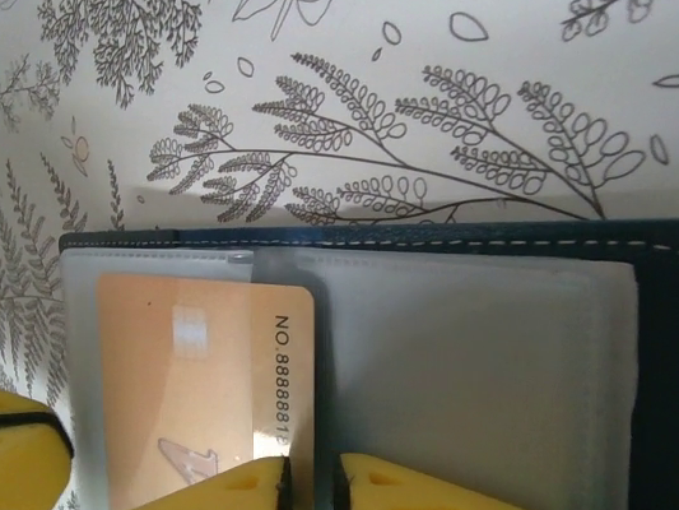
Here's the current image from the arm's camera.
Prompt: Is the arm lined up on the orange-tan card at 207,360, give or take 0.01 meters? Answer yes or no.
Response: No

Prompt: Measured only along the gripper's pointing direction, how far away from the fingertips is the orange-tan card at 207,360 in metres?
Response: Around 0.020 meters

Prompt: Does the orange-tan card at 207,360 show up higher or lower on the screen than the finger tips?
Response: Higher

